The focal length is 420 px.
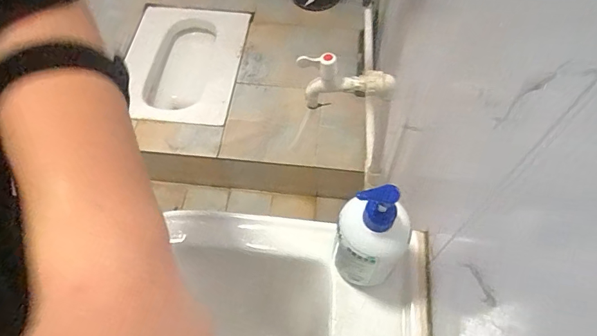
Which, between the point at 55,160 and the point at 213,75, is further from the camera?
the point at 213,75

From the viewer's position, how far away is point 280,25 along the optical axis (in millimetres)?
1650

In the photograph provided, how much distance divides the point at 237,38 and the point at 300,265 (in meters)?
1.23

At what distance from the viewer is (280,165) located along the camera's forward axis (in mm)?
1307

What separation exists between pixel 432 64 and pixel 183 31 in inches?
37.10

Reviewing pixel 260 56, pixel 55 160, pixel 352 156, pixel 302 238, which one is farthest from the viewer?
pixel 260 56

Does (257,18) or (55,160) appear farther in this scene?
(257,18)

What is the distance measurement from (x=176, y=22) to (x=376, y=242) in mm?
1489

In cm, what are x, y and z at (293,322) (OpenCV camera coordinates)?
(-0.6, 20.5, 55.8)

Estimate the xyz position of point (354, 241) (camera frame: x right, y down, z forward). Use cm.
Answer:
(5.7, 7.4, 42.5)

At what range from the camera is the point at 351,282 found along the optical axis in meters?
0.50

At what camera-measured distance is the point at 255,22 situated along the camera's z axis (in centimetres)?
164.8

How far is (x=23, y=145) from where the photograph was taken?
19.3 centimetres

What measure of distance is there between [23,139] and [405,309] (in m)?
0.43

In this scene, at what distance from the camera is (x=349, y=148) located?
1291 millimetres

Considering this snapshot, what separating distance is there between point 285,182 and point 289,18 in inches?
27.37

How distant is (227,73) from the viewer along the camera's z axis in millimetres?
1553

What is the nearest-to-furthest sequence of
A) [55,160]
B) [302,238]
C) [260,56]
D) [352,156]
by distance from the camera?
[55,160], [302,238], [352,156], [260,56]

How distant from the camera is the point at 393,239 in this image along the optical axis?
0.41 meters

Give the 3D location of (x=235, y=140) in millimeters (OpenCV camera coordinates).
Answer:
(-203, -89, 1346)

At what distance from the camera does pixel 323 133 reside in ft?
4.35

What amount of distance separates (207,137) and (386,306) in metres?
0.97
